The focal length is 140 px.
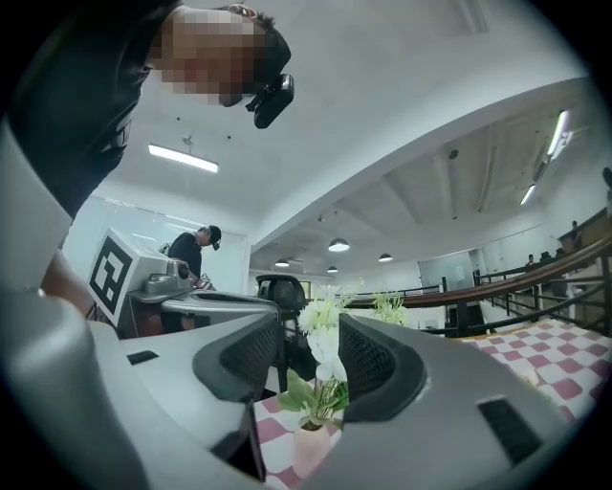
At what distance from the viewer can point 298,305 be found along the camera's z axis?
724 mm

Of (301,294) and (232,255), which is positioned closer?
(301,294)

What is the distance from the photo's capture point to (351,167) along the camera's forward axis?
158.6 cm

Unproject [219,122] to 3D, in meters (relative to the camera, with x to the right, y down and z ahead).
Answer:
(-1.733, -2.363, 2.077)

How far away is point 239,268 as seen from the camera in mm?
3400

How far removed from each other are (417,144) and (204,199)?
4611mm

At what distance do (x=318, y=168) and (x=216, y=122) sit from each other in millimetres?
2312

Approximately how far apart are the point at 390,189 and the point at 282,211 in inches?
114.60

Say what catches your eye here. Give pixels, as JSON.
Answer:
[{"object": "pink vase", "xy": [308, 450]}]

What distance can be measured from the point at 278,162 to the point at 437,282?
24.796 feet

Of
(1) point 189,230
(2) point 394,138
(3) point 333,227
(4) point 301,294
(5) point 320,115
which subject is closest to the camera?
(4) point 301,294

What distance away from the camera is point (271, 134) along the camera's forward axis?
2386mm

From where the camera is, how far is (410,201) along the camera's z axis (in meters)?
3.766

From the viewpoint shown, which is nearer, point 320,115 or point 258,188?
point 320,115

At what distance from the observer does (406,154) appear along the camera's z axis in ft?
3.810

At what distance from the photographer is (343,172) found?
1.675 m

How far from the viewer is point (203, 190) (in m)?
3.405

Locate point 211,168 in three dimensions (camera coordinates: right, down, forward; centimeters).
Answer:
(-169.2, -131.0, 210.8)
